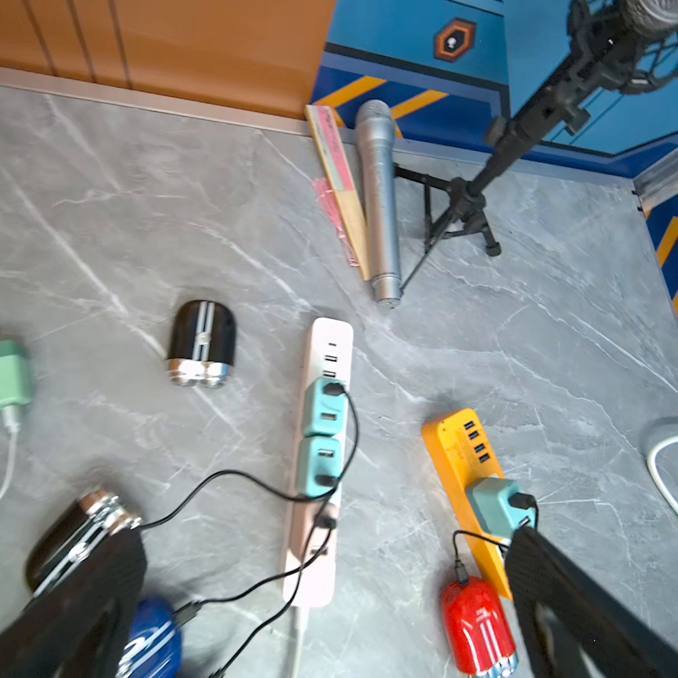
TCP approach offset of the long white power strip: 24.3 centimeters.
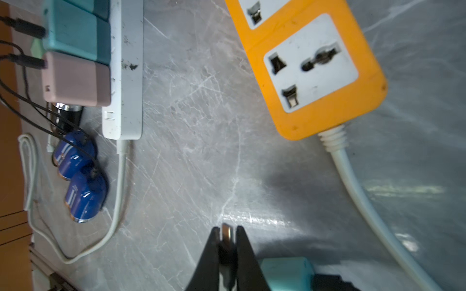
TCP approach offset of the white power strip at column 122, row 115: 10.6 centimeters.
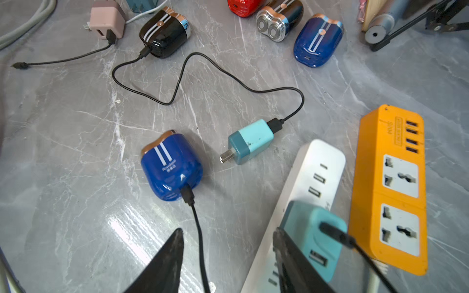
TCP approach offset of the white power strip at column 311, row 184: 6.6 centimeters.
